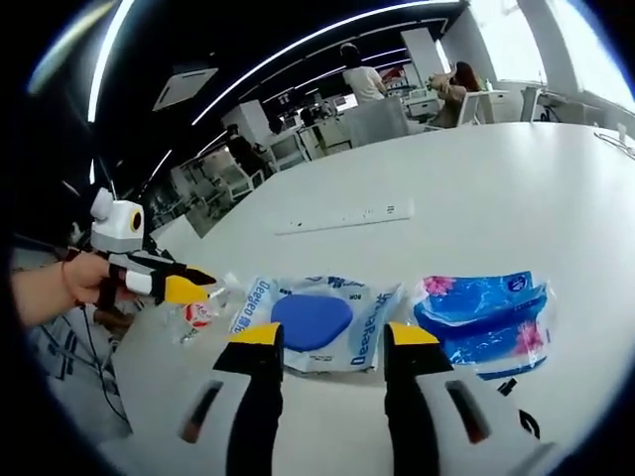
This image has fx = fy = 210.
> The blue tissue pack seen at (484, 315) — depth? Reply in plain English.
In camera coordinates, the blue tissue pack seen at (484, 315) has a depth of 129 mm.
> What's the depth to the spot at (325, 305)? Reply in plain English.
The depth at the spot at (325, 305) is 235 mm.
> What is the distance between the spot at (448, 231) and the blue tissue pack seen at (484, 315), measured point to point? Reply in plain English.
Measured in 3D, the distance from the spot at (448, 231) to the blue tissue pack seen at (484, 315) is 158 mm.
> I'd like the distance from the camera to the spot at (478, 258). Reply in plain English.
The distance between the lens and the spot at (478, 258) is 206 mm.
